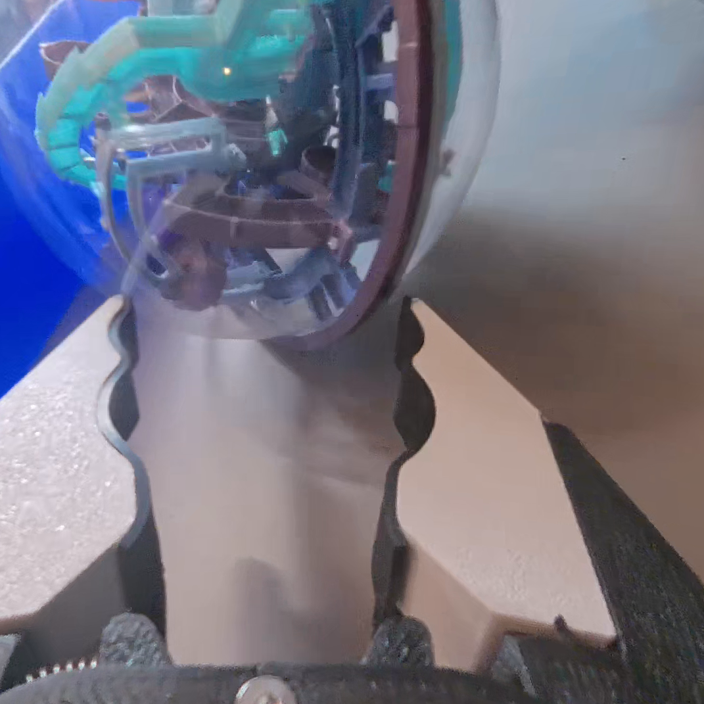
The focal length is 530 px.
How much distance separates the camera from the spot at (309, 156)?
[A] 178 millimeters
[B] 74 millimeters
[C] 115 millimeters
[C] 115 millimeters
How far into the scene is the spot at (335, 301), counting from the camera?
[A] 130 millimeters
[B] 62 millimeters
[A] 130 millimeters
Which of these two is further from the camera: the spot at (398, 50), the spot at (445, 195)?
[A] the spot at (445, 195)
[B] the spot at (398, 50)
[A] the spot at (445, 195)
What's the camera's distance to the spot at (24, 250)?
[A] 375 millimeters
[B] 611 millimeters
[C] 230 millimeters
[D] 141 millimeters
[C] 230 millimeters
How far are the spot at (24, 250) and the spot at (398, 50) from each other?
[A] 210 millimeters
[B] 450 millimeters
[A] 210 millimeters
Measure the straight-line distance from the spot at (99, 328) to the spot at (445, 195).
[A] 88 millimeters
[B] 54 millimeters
[A] 88 millimeters
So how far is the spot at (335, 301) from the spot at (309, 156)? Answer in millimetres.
34 millimeters
